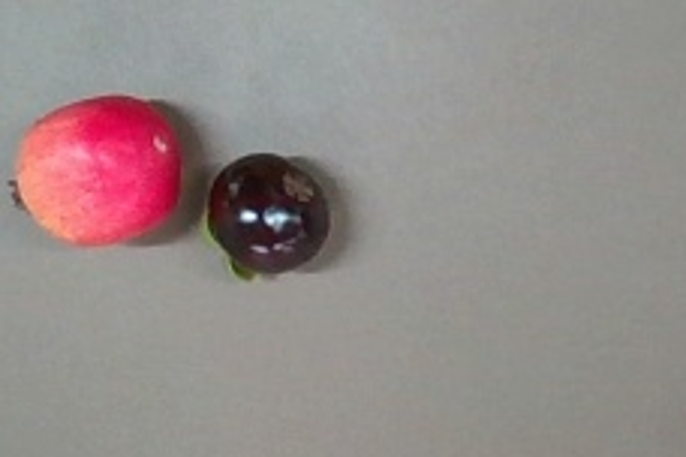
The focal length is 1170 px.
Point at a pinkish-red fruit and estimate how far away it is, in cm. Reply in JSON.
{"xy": [100, 166], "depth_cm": 55.9}
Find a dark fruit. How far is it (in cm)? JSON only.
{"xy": [269, 211], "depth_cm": 57.1}
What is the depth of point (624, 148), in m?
0.599
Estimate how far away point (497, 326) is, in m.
0.618
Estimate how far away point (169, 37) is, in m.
0.612
